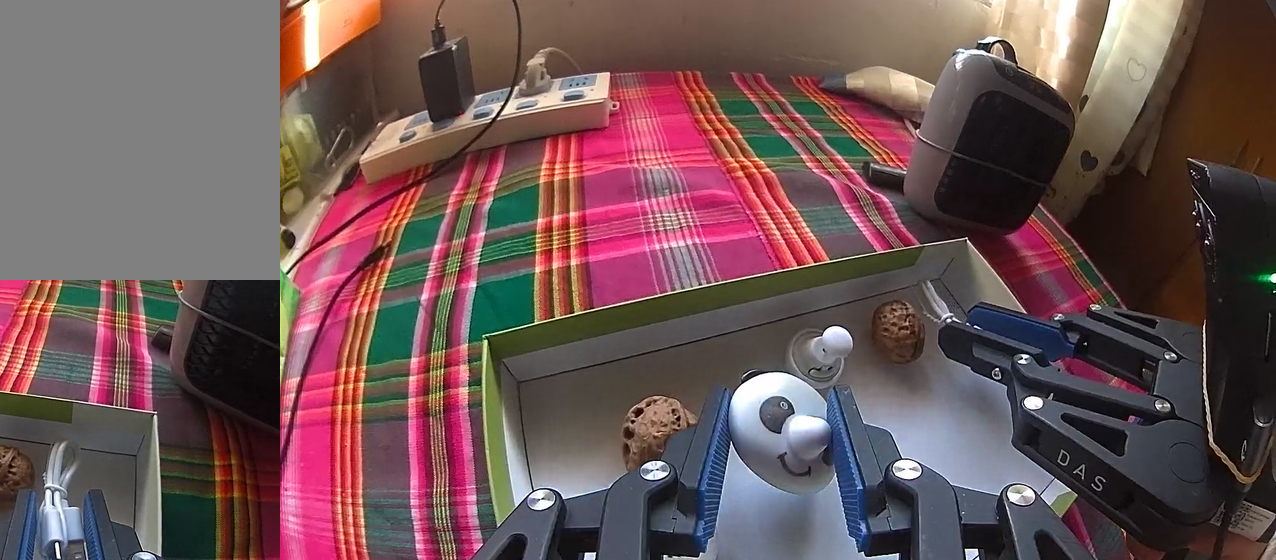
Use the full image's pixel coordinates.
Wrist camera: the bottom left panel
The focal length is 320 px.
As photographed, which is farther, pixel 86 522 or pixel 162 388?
pixel 162 388

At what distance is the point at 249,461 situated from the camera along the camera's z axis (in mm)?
187

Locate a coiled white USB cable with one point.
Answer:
(58, 511)

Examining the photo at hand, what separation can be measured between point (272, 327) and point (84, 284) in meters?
0.192

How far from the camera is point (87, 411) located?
14.1cm

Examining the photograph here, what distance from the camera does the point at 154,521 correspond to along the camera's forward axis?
11.6 centimetres

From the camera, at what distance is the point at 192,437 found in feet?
0.616

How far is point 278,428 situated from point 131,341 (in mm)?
122

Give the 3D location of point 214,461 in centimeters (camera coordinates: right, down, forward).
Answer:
(4.4, 2.3, 18.1)

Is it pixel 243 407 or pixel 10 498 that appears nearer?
pixel 10 498

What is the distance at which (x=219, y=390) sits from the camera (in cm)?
18.5

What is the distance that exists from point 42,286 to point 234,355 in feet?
0.617

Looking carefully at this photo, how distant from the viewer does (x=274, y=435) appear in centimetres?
20.6

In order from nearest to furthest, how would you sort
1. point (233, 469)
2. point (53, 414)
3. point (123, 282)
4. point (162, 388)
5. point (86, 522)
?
point (86, 522), point (53, 414), point (233, 469), point (162, 388), point (123, 282)

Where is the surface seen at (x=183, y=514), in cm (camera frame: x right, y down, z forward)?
(2.3, 4.7, 15.6)

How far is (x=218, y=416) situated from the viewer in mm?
202

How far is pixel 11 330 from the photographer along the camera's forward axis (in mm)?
215
